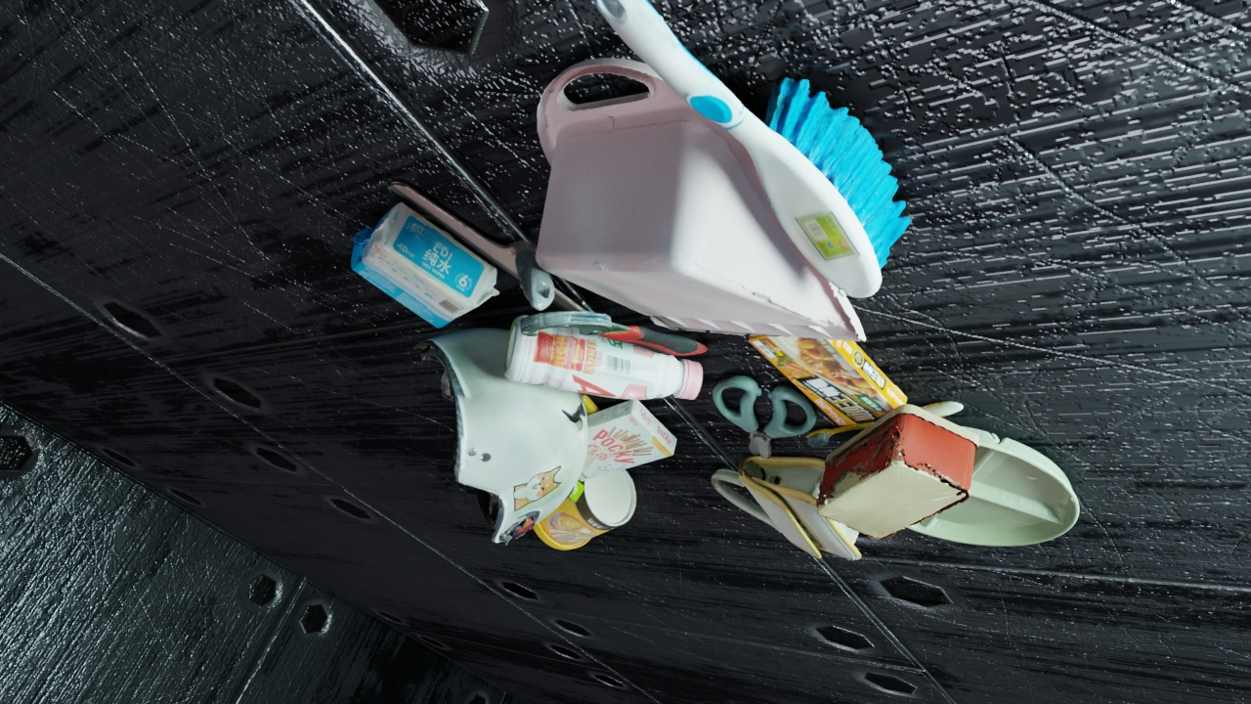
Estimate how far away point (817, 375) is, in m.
0.83
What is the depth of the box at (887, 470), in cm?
87.1
